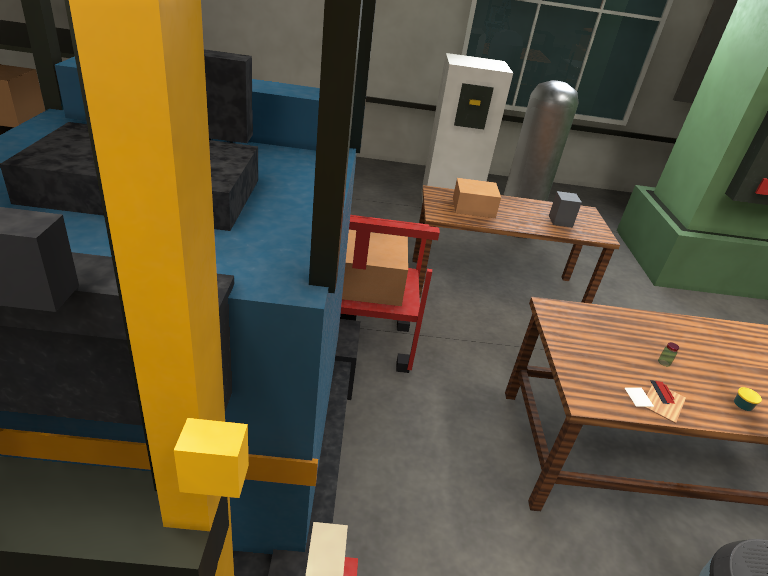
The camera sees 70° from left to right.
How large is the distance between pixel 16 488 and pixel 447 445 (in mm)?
2300

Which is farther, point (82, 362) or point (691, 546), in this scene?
point (691, 546)

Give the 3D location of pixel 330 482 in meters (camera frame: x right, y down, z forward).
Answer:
(-0.254, 0.922, 2.581)

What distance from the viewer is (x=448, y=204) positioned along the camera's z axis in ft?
14.30

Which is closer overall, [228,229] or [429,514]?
[228,229]

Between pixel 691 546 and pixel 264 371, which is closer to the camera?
pixel 264 371

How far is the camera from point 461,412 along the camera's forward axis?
11.471 ft

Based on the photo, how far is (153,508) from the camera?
145.4 centimetres

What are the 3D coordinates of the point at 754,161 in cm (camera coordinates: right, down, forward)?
(298.7, -102.0, 438.9)

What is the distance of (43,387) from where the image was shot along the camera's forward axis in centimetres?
150.8

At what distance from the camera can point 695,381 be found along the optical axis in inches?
110.80

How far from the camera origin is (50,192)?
5.799 feet

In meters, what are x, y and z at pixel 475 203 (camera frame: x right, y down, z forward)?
(0.704, -0.650, 4.186)

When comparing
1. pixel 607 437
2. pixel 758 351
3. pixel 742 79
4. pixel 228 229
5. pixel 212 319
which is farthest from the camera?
pixel 742 79

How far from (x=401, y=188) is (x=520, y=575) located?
444.3 cm

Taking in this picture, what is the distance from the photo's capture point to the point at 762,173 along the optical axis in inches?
174.94

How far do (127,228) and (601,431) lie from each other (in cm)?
333.9

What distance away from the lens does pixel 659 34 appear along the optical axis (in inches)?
233.70

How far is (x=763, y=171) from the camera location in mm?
4434

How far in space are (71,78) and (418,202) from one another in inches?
158.92

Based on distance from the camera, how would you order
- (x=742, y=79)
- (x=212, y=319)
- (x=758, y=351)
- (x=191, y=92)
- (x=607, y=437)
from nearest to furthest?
(x=191, y=92) < (x=212, y=319) < (x=758, y=351) < (x=607, y=437) < (x=742, y=79)

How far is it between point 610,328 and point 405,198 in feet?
11.02

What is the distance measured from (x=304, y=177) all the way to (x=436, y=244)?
3133 mm
